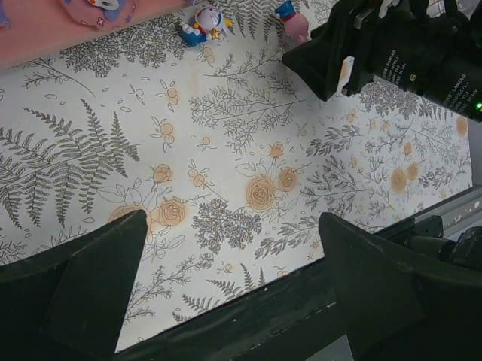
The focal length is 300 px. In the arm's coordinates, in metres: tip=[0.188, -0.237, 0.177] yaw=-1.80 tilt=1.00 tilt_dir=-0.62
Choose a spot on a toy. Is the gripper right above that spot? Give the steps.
Toy: at (297, 25)
Spot straight below the gripper: (151, 203)
Error right in the image ≈ 0.154 m
Error up in the image ≈ 0.199 m
Image right, in the arm's axes = (cos(yaw), sin(yaw)) = (cos(-1.80), sin(-1.80)) = (-0.227, -0.974)
Image up, in the arm's axes = (-sin(yaw), cos(yaw)) = (0.974, -0.227)
Move = error right × image right + error up × image up = 0.154 × (-0.227, -0.974) + 0.199 × (0.974, -0.227) = (0.159, -0.195) m
Target = tip + move = (0.188, -0.237) + (0.159, -0.195) = (0.347, -0.432) m
Distance to move = √(0.159² + (-0.195)²) = 0.252 m
Lined up (within 0.02 m)? 0.252 ≥ 0.02, so no
